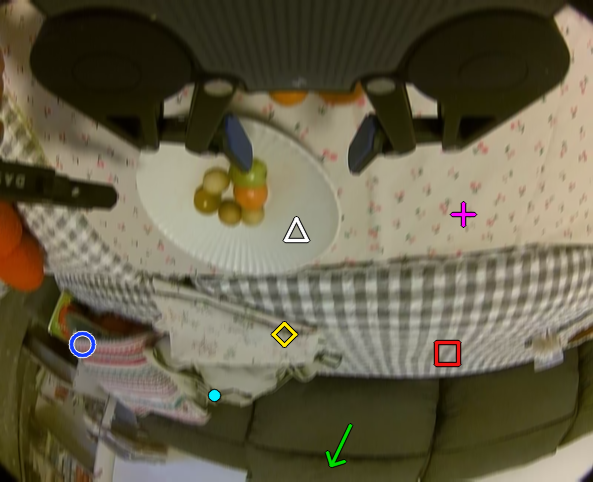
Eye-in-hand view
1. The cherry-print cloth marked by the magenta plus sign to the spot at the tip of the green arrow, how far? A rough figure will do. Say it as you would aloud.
Eighty-three centimetres
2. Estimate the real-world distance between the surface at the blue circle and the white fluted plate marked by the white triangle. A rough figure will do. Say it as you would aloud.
Sixty-six centimetres
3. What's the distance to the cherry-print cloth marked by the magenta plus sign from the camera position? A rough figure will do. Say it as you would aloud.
Twenty-eight centimetres
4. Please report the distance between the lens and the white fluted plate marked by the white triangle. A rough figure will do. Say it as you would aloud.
Thirty centimetres
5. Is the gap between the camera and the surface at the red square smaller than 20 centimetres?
No
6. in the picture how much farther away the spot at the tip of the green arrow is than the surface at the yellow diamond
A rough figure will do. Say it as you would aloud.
Twenty-two centimetres
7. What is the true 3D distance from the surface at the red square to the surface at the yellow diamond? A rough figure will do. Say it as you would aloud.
Thirty-six centimetres
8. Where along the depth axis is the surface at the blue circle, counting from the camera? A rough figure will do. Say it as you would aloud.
Fifty centimetres
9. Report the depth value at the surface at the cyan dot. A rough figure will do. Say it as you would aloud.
Sixty-seven centimetres
